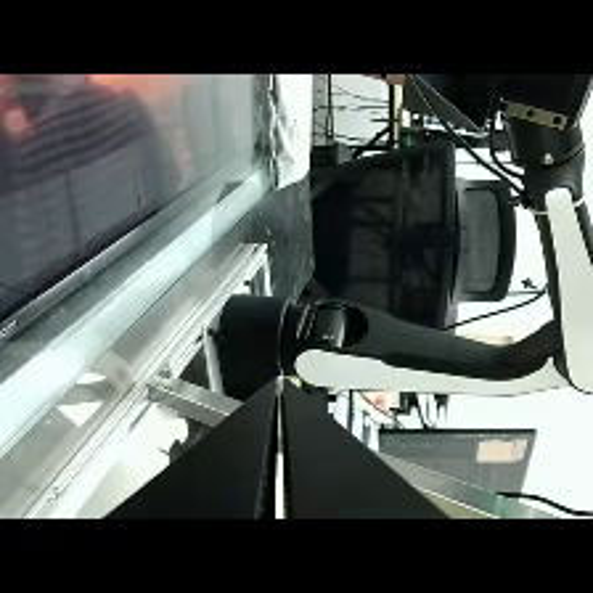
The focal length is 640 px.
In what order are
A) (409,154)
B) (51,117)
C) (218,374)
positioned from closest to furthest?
(51,117), (218,374), (409,154)

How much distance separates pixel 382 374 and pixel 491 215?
1049 millimetres

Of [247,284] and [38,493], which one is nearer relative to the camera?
[38,493]

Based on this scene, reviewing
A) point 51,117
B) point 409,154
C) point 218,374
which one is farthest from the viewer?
point 409,154

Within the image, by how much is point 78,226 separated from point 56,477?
0.177 m

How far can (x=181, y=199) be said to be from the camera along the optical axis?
619 millimetres

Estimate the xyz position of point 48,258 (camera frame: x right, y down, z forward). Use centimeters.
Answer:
(-15.1, -3.2, 42.3)

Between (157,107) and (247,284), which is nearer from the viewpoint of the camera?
(157,107)

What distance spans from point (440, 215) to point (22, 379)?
1373 mm

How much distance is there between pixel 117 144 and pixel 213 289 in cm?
23.9

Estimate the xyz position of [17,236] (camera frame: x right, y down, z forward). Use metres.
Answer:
(-0.160, -0.043, 0.392)

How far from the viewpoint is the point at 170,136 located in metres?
0.589

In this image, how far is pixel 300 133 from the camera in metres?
0.979

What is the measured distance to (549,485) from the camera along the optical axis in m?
3.731

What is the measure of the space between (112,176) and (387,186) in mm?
1240

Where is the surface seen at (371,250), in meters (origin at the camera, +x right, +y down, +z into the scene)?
(0.252, -0.149, 1.676)

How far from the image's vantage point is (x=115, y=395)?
1.677 feet

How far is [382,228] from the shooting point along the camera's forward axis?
1.661 meters

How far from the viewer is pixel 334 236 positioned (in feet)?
5.575

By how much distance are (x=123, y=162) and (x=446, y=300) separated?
4.169 ft

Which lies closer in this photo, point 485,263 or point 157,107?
point 157,107

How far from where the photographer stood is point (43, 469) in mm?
429

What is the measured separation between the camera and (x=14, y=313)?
393mm
